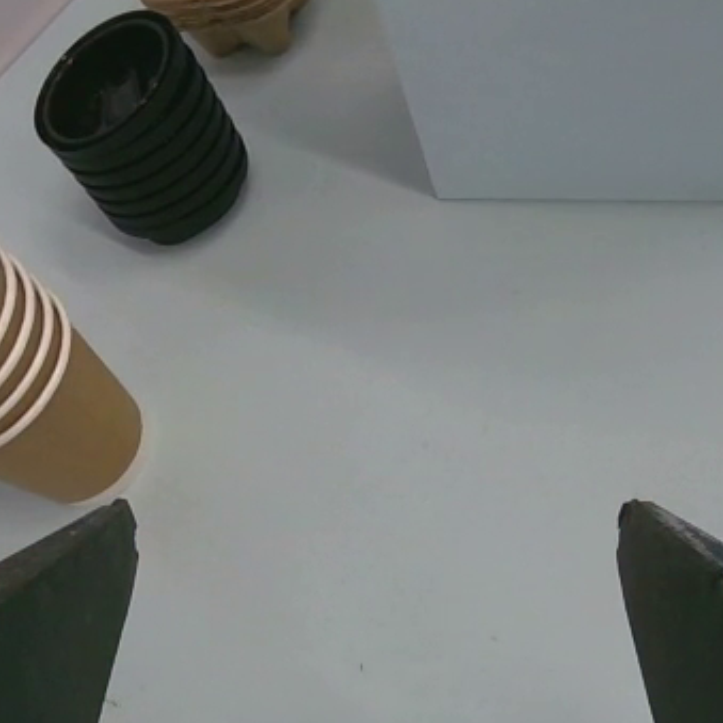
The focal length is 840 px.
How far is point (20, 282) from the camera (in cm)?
33.0
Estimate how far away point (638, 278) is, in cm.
39.0
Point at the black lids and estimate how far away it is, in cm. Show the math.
Position in the image: (141, 126)
Opposite edges: (75, 45), (221, 217)
Apparent size = sqrt((221 - 75)**2 + (217 - 45)**2) = 226 px
Physical size ~ 11.6 cm
Distance from the camera = focal length * physical size / apparent size = 840 * 11.6 / 226 = 43.1 cm
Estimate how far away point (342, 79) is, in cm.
50.3
